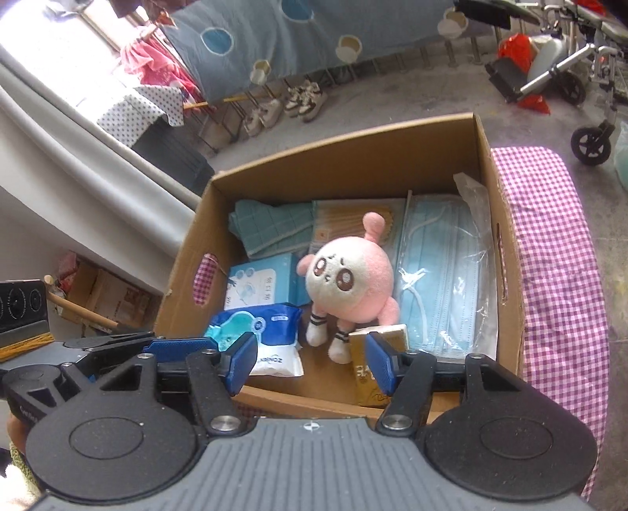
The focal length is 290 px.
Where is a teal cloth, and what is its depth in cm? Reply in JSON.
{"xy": [271, 224], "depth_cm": 41.2}
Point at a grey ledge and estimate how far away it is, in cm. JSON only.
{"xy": [79, 169], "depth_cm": 79.8}
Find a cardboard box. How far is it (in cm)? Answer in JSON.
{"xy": [506, 220], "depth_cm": 18.6}
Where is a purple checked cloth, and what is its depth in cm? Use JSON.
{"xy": [561, 252], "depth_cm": 24.2}
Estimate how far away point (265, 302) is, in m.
0.375
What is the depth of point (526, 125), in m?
0.817
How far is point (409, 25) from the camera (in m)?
1.008
